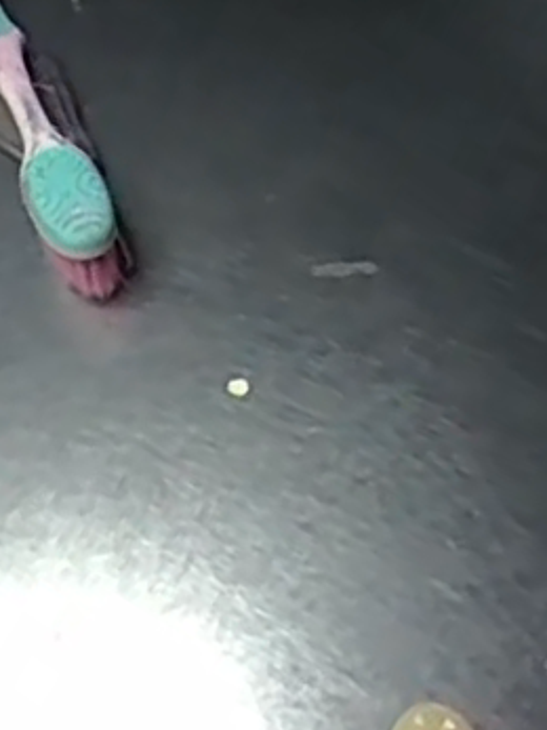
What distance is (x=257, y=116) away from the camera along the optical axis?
0.840 feet

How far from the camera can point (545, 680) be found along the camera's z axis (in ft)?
0.59

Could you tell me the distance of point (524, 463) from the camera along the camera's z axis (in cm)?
20.0

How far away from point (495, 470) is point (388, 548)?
22 millimetres

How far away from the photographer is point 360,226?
0.762 feet

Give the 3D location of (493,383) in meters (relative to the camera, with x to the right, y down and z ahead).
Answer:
(0.037, 0.003, 0.210)

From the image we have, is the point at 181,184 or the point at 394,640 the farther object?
the point at 181,184

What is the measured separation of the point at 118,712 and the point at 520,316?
96 millimetres

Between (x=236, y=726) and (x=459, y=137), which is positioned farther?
(x=459, y=137)

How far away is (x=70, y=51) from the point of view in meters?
0.28

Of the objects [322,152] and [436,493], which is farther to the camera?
[322,152]

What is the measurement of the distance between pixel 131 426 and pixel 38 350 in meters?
0.03

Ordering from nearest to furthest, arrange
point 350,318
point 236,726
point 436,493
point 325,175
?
1. point 236,726
2. point 436,493
3. point 350,318
4. point 325,175

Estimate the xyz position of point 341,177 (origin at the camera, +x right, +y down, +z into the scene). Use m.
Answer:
(0.013, -0.037, 0.242)

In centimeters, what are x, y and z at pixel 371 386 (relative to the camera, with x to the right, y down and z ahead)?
(1.7, 0.3, 21.1)

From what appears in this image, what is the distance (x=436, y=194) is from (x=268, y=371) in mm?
52

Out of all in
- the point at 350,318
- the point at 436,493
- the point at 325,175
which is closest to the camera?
the point at 436,493

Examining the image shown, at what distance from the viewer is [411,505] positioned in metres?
0.20

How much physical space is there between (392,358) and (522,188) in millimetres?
49

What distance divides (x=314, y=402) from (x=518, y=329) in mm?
39

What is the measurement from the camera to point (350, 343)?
21.7 cm

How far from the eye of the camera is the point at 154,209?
24.0cm

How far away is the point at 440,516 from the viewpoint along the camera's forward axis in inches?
7.68
